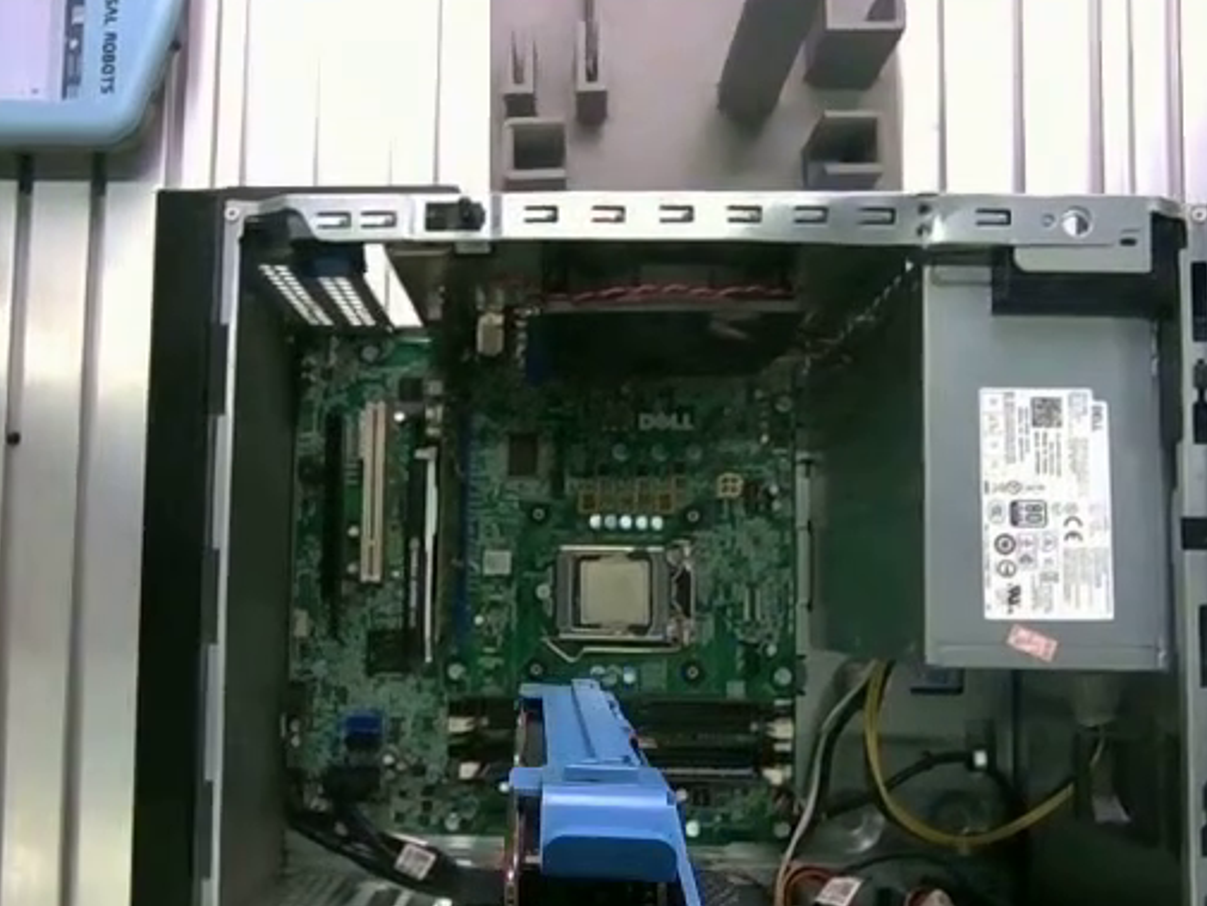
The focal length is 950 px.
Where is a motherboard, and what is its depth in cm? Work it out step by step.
Location: (515, 524)
Opposite edges: (296, 579), (798, 593)
Size in the image = √((798 - 296)² + (593 - 579)²) = 502 px
Actual size ≈ 24.6 cm
Depth = focal length · actual size / size in the image = 950 · 24.6 / 502 = 46.6 cm
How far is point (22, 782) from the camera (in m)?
0.48
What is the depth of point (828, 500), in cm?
44.1
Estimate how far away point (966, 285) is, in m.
0.32
